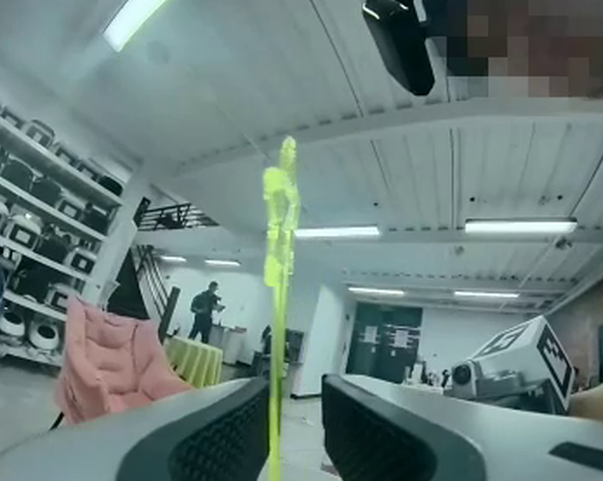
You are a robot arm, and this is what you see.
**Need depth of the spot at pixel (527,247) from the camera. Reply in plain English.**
I'd estimate 3.22m.

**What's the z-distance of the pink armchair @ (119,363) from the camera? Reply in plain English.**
Its depth is about 1.21m.

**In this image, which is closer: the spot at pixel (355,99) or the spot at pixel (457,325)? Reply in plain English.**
The nearer one is the spot at pixel (355,99).

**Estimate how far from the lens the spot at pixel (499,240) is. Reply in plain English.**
The camera is 3.07m from the spot at pixel (499,240).

